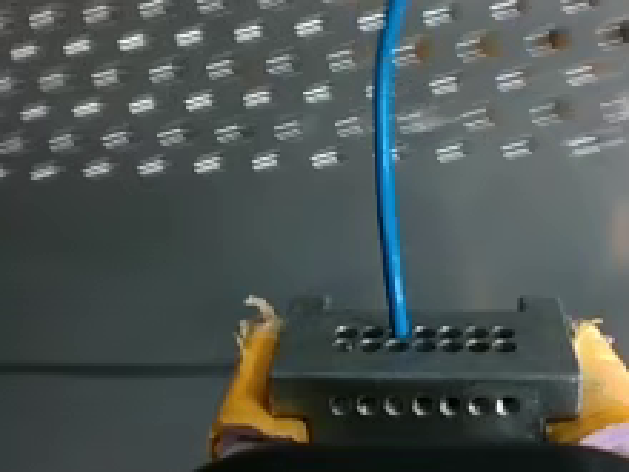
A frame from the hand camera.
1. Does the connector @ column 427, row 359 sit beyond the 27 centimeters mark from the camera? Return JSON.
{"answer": false}
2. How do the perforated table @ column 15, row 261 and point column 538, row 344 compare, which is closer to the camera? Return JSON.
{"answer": "point column 538, row 344"}
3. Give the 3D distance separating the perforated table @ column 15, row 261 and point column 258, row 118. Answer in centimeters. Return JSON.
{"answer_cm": 10.4}
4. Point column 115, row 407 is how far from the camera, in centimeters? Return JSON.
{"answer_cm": 30.8}
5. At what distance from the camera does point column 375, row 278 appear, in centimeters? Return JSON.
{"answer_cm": 26.8}
